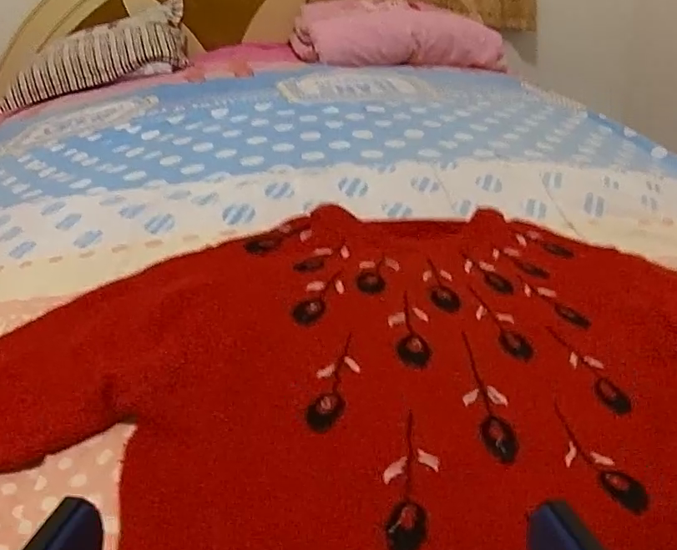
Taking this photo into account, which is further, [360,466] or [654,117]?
[654,117]

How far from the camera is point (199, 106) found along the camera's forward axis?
901 millimetres

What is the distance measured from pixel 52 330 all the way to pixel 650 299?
436 millimetres

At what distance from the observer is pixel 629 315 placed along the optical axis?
317 mm

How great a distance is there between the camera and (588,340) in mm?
296

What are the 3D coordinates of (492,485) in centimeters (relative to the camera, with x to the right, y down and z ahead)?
(6.9, 9.0, 20.3)

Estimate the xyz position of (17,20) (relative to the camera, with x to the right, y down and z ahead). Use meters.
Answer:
(-1.168, -1.024, 1.475)

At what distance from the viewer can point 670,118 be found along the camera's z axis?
5.317 ft

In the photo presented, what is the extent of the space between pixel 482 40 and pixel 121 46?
1.057m

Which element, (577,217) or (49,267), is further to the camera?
(577,217)

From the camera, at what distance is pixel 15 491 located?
205 mm

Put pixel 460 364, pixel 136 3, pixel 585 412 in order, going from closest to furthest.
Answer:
pixel 585 412
pixel 460 364
pixel 136 3

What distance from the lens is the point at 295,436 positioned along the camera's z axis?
23.2 centimetres

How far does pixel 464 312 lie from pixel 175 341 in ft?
0.596

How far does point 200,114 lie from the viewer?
0.841m

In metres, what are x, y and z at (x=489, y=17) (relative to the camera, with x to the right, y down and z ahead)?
(0.556, -0.963, 1.656)

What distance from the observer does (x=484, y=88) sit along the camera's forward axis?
1042mm

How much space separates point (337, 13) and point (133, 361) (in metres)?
1.465

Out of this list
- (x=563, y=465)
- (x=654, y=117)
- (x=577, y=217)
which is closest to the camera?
(x=563, y=465)

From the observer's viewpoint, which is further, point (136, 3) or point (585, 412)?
point (136, 3)

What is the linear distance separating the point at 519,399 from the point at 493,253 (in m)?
0.173

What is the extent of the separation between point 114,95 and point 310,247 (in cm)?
104.9

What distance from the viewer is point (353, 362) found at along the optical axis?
0.278 metres
